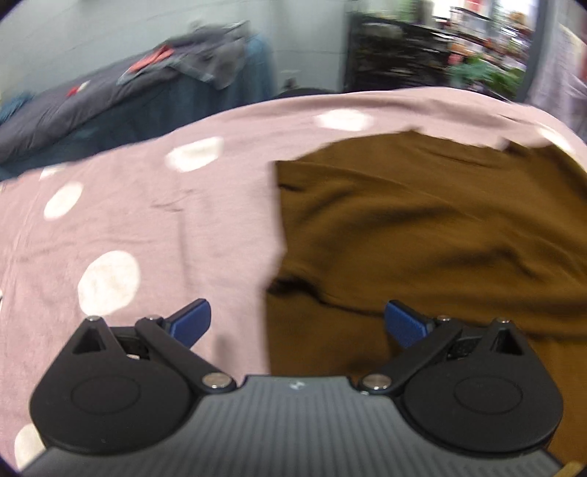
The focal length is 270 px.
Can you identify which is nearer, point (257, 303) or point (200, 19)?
point (257, 303)

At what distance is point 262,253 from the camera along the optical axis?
0.713 ft

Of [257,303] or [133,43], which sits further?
[133,43]

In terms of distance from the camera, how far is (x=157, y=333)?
0.078 metres

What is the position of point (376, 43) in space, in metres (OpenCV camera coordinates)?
(0.274, -0.664, 0.735)

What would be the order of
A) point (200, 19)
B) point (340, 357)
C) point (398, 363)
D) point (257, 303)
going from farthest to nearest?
point (200, 19) → point (257, 303) → point (340, 357) → point (398, 363)

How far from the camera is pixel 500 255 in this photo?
175 millimetres

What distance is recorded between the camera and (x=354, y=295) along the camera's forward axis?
0.586ft

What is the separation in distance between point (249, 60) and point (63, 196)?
0.667 metres

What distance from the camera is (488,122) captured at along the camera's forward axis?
30.7cm

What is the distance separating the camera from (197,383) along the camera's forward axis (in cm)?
5.9

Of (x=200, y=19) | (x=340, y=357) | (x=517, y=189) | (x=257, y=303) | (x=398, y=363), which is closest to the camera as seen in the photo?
(x=398, y=363)

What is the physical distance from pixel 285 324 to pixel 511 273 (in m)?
0.178

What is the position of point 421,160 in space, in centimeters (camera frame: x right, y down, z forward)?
(13.6, -8.5, 26.9)

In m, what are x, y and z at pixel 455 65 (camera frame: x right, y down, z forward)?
(1.448, -1.565, 1.811)

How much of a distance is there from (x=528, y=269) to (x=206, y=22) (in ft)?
4.881

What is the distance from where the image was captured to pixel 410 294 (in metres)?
0.173

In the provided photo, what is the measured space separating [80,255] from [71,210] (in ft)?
0.302

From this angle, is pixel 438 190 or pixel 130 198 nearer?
pixel 438 190

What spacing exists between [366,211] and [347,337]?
10.2cm

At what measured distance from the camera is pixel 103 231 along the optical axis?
23.3 cm

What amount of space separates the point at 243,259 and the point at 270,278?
0.131ft

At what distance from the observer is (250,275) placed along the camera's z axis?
204mm
